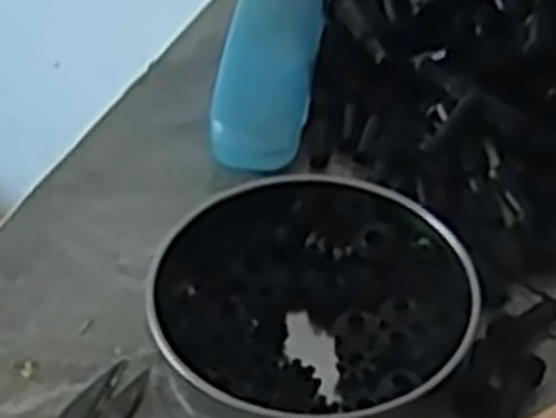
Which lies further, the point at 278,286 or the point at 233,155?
the point at 233,155

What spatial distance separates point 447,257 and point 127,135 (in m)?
0.19

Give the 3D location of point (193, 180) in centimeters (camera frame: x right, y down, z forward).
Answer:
(-4.4, -1.5, 59.3)

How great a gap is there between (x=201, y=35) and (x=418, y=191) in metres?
0.18

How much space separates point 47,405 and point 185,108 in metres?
0.21

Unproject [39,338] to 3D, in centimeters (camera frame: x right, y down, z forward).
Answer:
(-10.8, 5.8, 50.8)

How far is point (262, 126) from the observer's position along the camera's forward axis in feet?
1.94

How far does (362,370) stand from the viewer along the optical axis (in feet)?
1.58

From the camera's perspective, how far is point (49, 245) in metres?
0.55

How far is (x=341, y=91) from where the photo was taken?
623 millimetres

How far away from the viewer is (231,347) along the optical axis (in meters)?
0.49

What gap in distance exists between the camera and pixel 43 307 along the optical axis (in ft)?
1.71

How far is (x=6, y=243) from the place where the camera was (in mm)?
554

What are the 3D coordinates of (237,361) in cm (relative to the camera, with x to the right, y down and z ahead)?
(-1.7, 6.5, 48.1)

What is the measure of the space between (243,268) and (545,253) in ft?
0.48

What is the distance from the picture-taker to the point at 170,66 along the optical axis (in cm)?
66.7

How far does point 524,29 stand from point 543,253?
151mm

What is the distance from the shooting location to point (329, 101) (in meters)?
0.62

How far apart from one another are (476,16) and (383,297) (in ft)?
0.72
